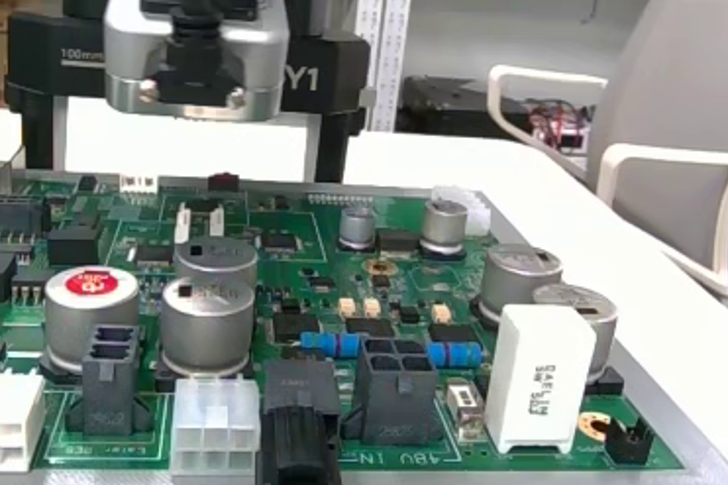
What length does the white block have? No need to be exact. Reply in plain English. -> In real life, the white block is about 1 in long.
